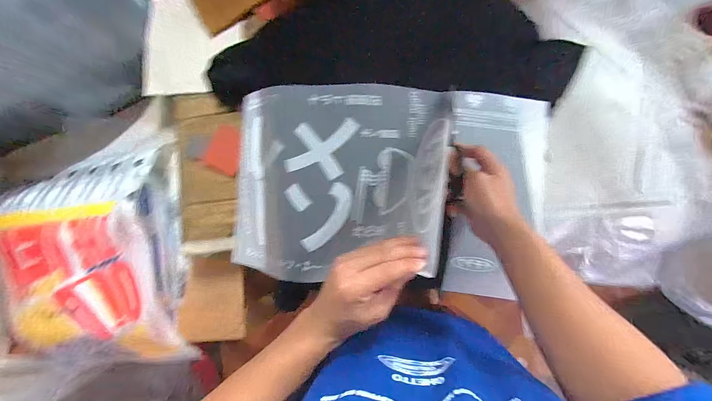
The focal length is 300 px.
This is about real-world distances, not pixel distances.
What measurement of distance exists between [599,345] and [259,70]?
686 millimetres

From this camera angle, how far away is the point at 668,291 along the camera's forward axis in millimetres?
1097

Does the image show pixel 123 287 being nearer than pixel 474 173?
No

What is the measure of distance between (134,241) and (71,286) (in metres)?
0.162

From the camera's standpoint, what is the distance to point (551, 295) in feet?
1.072

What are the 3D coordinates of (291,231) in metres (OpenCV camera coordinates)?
(-0.101, 0.049, 0.478)

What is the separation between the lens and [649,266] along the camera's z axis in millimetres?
1120

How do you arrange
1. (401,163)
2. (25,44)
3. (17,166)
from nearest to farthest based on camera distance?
1. (401,163)
2. (25,44)
3. (17,166)

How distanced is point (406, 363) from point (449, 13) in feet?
2.076

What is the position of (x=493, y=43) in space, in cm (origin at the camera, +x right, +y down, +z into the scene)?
(27.0, -30.9, 60.0)

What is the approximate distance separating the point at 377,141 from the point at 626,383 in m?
0.389

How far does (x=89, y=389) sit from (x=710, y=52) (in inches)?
62.96

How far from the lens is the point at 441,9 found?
2.006 feet

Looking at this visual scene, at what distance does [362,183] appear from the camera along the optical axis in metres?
0.473

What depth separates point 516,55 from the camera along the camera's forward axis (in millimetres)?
591

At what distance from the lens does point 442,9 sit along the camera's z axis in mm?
611

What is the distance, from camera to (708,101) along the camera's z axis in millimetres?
543

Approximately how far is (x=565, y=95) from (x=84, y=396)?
138.8 centimetres

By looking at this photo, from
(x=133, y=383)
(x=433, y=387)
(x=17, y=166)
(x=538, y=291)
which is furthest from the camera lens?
(x=133, y=383)

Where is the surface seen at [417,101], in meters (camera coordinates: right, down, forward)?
(0.097, -0.157, 0.480)

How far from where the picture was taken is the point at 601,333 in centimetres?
29.0

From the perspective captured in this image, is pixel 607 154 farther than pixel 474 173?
Yes

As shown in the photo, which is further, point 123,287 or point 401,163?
point 123,287
